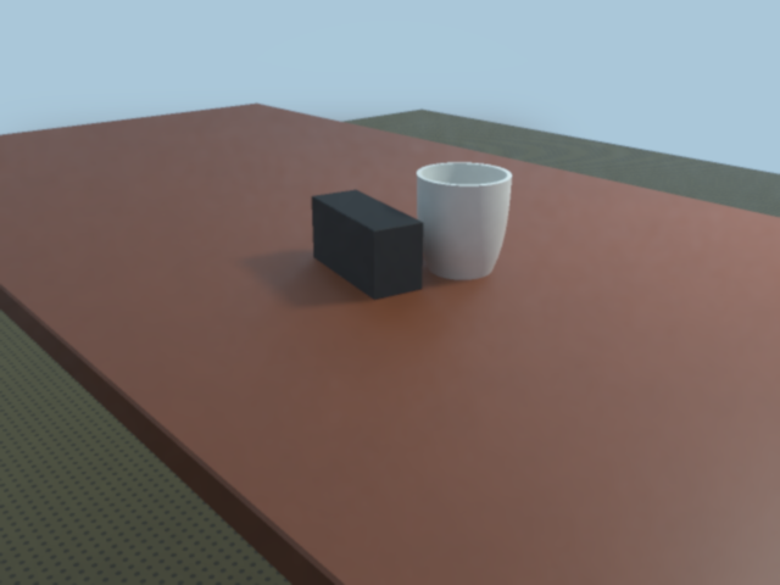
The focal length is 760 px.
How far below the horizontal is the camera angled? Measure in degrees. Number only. 23
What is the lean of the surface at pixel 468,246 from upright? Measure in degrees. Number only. 9
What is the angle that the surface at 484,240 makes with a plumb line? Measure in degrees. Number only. 8
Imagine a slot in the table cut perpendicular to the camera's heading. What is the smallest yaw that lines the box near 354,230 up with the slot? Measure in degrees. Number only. 60
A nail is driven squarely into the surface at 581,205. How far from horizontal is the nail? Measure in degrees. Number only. 90
